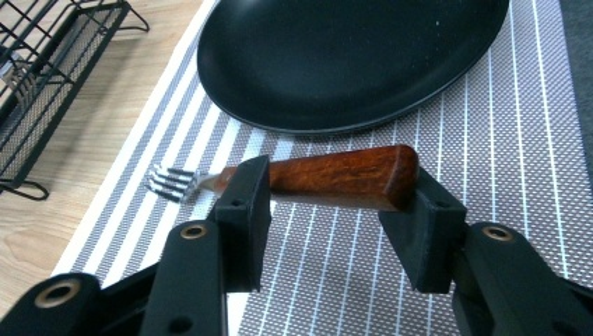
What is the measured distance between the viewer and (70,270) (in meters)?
0.207

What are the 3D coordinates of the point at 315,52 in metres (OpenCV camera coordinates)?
(0.014, -0.085, 0.224)

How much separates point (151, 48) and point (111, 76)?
51 mm

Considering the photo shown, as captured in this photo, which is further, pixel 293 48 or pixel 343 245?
pixel 293 48

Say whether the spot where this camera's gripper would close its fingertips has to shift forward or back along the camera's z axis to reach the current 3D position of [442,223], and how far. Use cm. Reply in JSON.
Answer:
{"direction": "back", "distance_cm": 4.1}

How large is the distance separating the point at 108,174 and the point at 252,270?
21.7cm

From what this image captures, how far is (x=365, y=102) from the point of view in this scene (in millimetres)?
181

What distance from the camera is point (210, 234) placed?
0.069 meters

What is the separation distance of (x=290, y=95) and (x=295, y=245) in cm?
10.1

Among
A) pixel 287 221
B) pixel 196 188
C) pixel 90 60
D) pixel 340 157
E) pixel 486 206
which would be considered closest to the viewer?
pixel 340 157

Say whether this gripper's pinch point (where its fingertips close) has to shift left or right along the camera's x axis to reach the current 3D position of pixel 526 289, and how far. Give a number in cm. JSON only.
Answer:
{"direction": "right", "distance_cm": 3.2}

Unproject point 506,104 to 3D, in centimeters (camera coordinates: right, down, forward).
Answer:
(11.9, -3.6, 17.0)

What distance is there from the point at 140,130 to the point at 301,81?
0.144 metres

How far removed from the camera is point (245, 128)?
221 mm

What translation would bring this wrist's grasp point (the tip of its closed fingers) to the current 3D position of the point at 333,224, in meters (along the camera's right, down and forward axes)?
(0.012, 0.025, 0.055)

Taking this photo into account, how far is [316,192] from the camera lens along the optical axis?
0.305 ft

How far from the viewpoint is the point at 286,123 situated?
18.2 centimetres

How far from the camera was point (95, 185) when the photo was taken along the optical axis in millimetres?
241

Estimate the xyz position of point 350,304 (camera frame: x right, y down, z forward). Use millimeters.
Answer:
(26, 66, 146)

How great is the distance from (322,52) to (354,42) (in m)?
0.024

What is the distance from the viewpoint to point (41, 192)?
257 millimetres

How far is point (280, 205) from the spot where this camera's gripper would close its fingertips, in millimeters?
74

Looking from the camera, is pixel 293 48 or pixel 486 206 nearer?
pixel 486 206

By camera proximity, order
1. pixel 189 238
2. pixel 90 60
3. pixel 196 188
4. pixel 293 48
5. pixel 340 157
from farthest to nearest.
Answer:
pixel 90 60 > pixel 293 48 > pixel 196 188 > pixel 340 157 > pixel 189 238

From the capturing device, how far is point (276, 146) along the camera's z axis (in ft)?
0.672

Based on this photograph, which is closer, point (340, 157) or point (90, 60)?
point (340, 157)

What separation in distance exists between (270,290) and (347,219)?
0.056m
